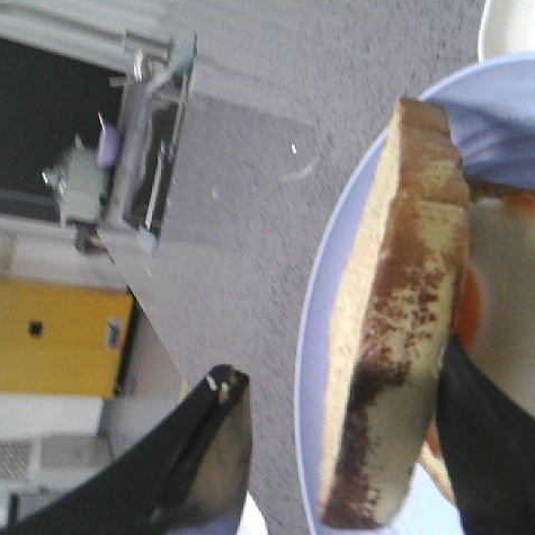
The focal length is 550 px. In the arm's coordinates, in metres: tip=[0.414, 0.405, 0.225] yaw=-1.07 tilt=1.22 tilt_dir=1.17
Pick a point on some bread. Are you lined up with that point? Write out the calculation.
Bread: pixel (398, 290)
Where the gripper would land if lowered straight down: (345, 404)
Error right in the picture ≈ 0.018 m
Error up in the picture ≈ 0.020 m
Picture right, in the arm's axes = (cos(yaw), sin(yaw)) = (cos(-1.07), sin(-1.07)) = (0.480, -0.877)
Picture up, in the arm's axes = (-sin(yaw), cos(yaw)) = (0.877, 0.480)
Move = error right · picture right + error up · picture up = 0.018 · (0.480, -0.877) + 0.020 · (0.877, 0.480) = (0.026, -0.006) m
Target = tip + move = (0.414, 0.405) + (0.026, -0.006) = (0.440, 0.399) m
Length of the move = √(0.026² + (-0.006)²) = 0.027 m
Lined up (within 0.02 m)? 0.027 ≥ 0.02, so no
